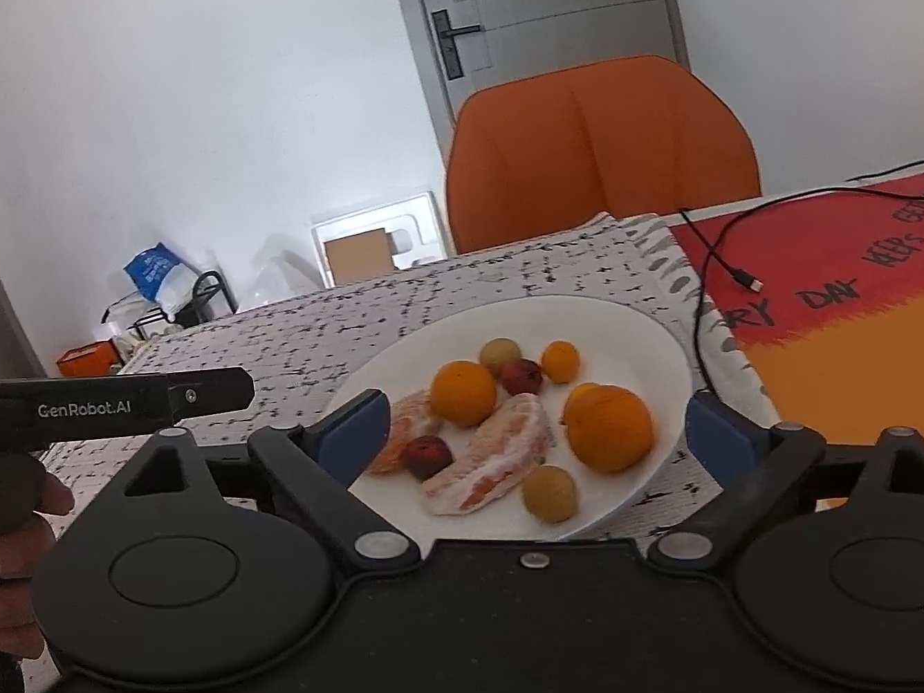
> Grasp planning: width of the orange at pixel (464, 389) (millimeters)? Answer in a sentence.
Width-wise, the orange at pixel (464, 389) comes in at 38 mm.
> How far away does the dark red fruit at pixel (425, 455) sit from the point where this was shot (millimeters)? Answer in a sentence.
From where the picture was taken, the dark red fruit at pixel (425, 455) is about 257 mm away.
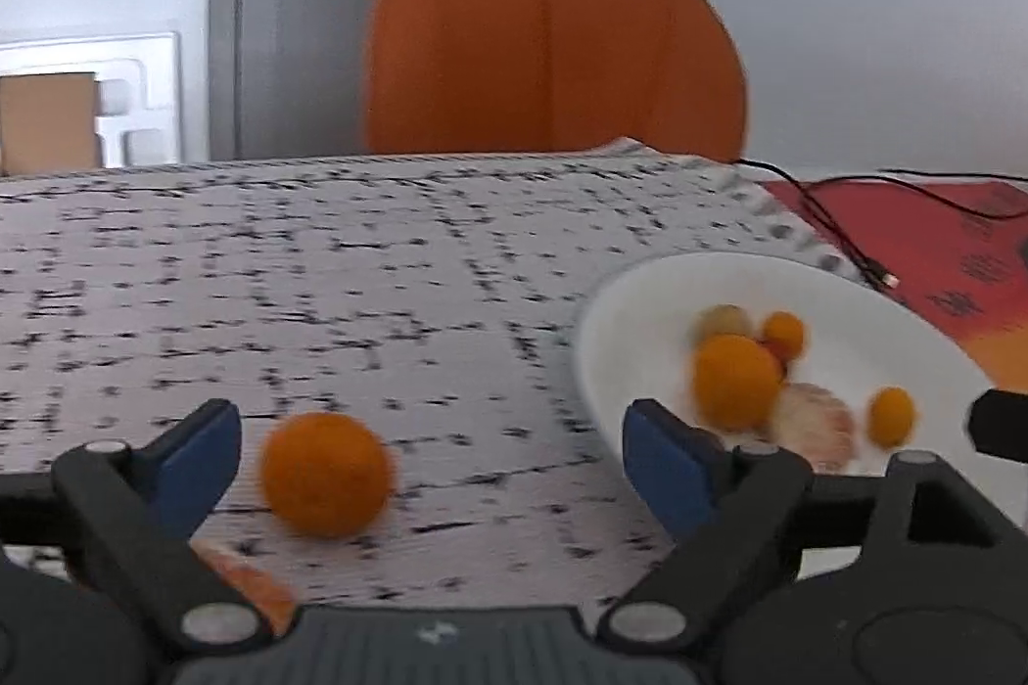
> How far away does the orange at pixel (325, 474) sit from the point where this was shot (millimeters)? Answer in a sentence.
From where the picture was taken, the orange at pixel (325, 474) is about 211 mm away.
